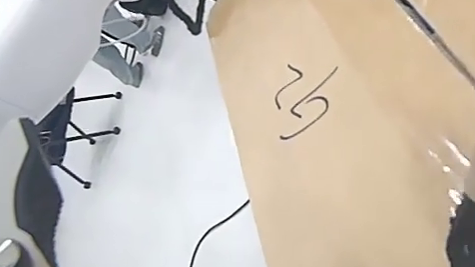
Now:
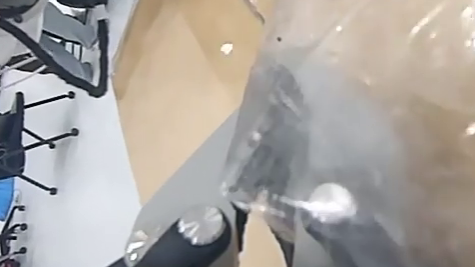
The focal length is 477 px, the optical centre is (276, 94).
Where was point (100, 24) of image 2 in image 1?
[157, 29]
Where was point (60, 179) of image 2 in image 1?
[95, 174]
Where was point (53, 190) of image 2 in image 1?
[87, 184]
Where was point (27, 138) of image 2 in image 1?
[70, 130]
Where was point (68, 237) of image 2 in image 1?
[94, 230]
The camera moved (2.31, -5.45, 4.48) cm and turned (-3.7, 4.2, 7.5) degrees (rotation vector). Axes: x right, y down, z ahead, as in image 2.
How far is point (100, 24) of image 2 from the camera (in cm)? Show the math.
Same point in image 1: (157, 29)
Lens distortion: small
Without the rotation = (157, 29) rotated by (3.7, -4.2, -7.5) degrees = (108, 15)
Shift in y = 15 - 24 = -9 px, too small to triangulate
Depth by eye ≈ 320.6 cm
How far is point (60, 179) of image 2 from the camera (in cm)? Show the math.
Same point in image 1: (95, 174)
Lens distortion: small
Without the rotation = (95, 174) rotated by (3.7, -4.2, -7.5) degrees = (66, 170)
Shift in y = 170 - 179 = -9 px, too small to triangulate
Depth by eye ≈ 331.1 cm
